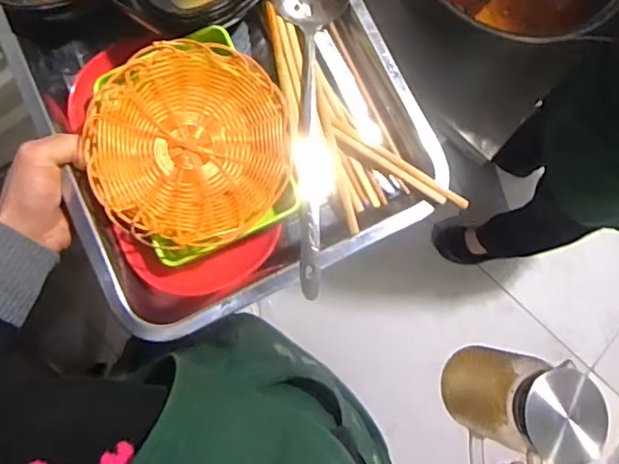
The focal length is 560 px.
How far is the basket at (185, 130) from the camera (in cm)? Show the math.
Opposite edges: (81, 142), (291, 142)
Actual size ~ 16.3 cm
Size in the image = 291 - 81 = 210 px
Distance from the camera = focal length * actual size / size in the image = 560 * 16.3 / 210 = 43.5 cm
